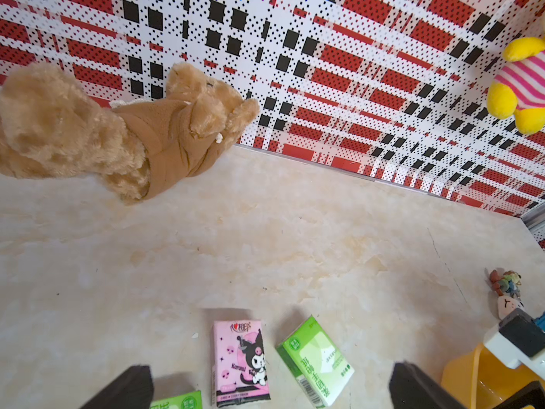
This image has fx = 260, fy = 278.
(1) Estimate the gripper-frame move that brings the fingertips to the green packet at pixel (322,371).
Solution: right 5.6 cm, down 16.1 cm, forward 12.0 cm
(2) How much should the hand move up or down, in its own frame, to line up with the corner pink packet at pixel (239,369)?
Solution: down 13.9 cm
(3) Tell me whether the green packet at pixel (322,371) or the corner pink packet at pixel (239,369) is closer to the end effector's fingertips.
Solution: the corner pink packet
